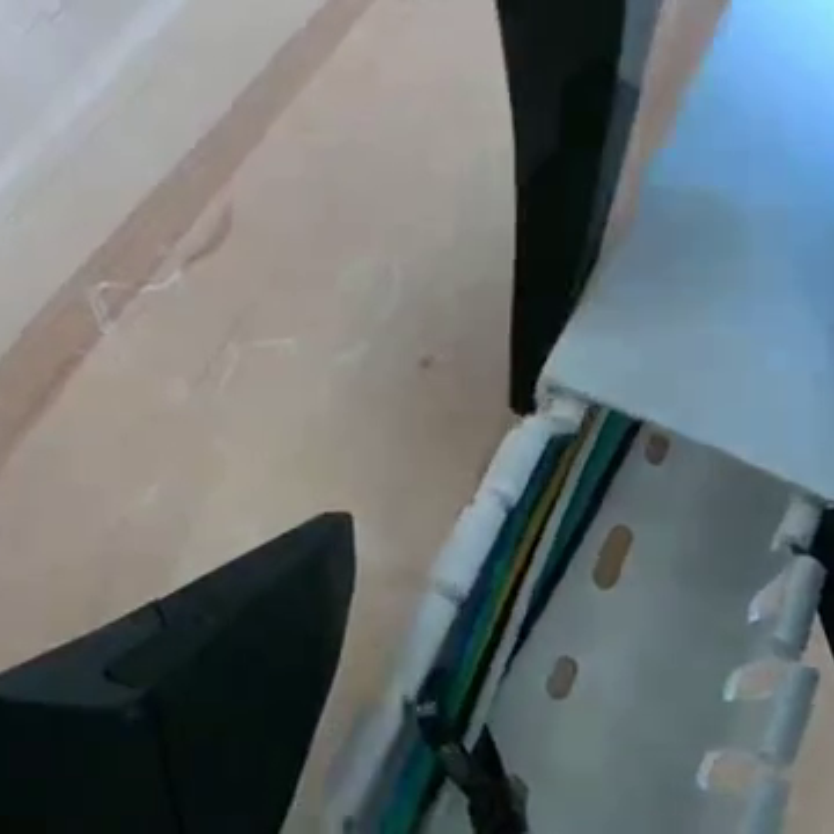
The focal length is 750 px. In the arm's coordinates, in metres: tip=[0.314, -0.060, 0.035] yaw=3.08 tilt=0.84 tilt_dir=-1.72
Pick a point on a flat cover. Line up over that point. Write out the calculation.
Flat cover: at (795, 255)
Going straight down, the gripper lands at: (535, 612)
Error right in the image ~ 0.033 m
Error up in the image ~ 0.040 m
Image right, in the arm's axes = (cos(yaw), sin(yaw)) = (cos(3.08), sin(3.08)) = (-0.998, 0.062)
Image up, in the arm's axes = (-sin(yaw), cos(yaw)) = (-0.062, -0.998)
Move = error right * image right + error up * image up = 0.033 * (-0.998, 0.062) + 0.040 * (-0.062, -0.998) = (-0.035, -0.038) m
Target = tip + move = (0.314, -0.060) + (-0.035, -0.038) = (0.279, -0.098) m
Length of the move = sqrt((-0.035)**2 + (-0.038)**2) = 0.052 m
Lined up to begin with (within 0.02 m)? 0.052 >= 0.02, so no
